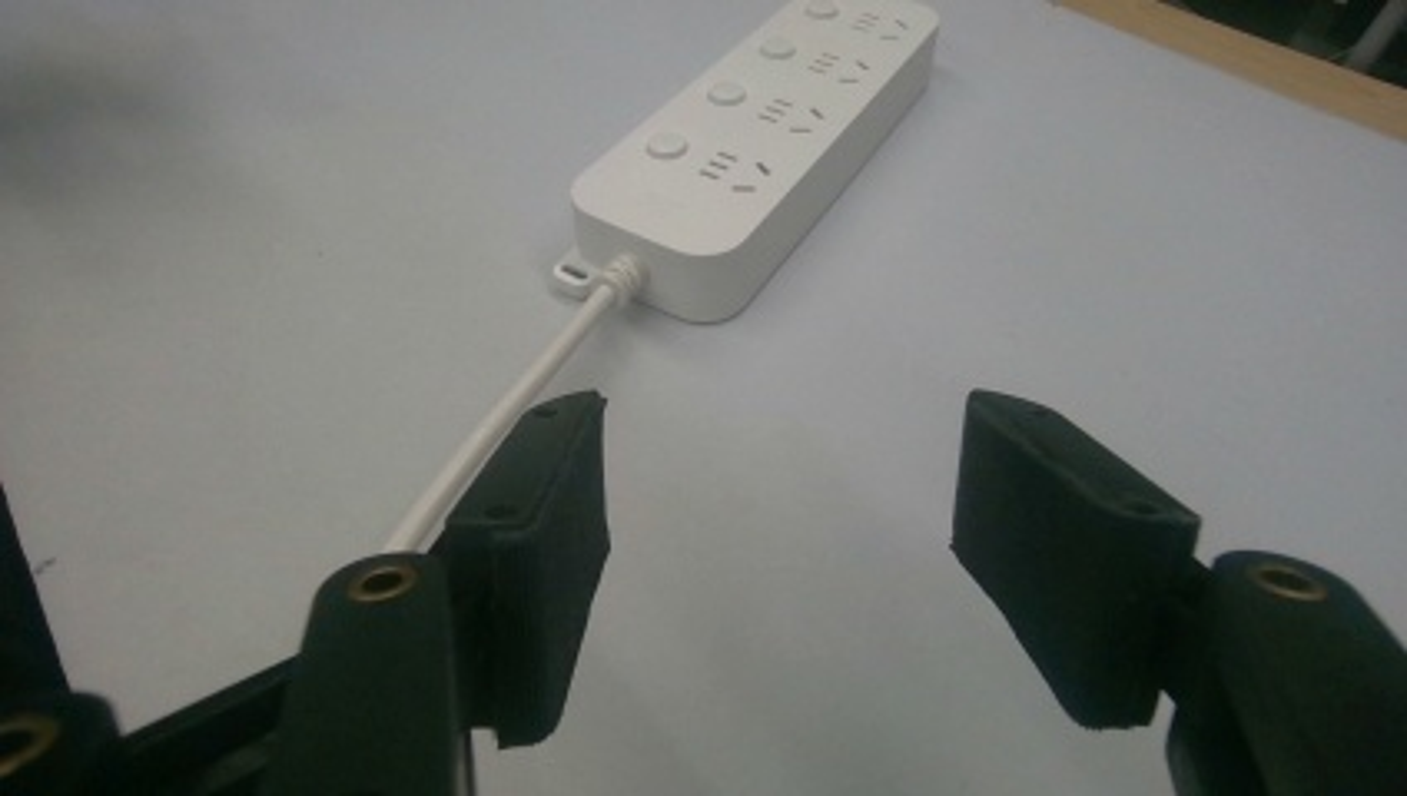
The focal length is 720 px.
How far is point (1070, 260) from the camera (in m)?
0.274
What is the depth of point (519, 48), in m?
0.371
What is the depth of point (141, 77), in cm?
35.0
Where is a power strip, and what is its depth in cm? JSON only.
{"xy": [701, 200], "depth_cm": 24.3}
